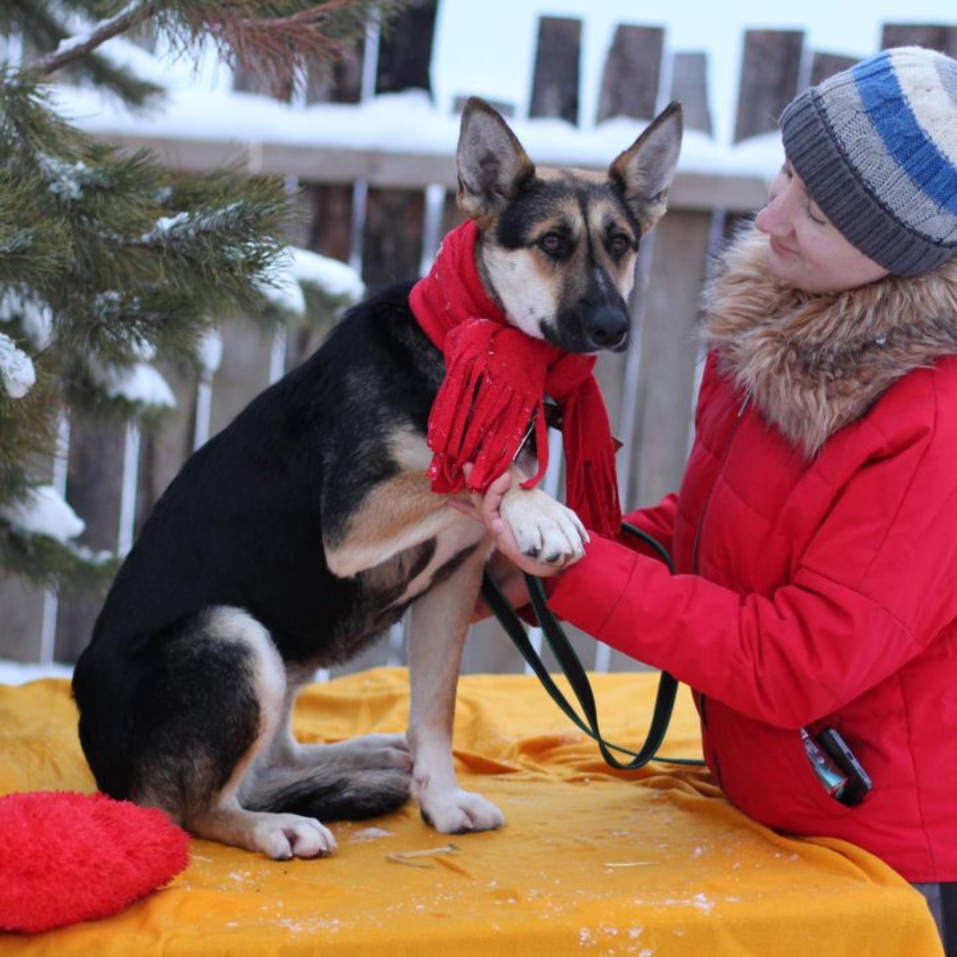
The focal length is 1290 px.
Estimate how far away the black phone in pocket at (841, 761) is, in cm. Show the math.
Opposite edges: (829, 725), (856, 806)
Real size: about 15.7 cm
Size in the image = sqrt((856 - 829)^2 + (806 - 725)^2) = 85 px
Depth = focal length * real size / size in the image = 1290 * 15.7 / 85 = 238.3 cm
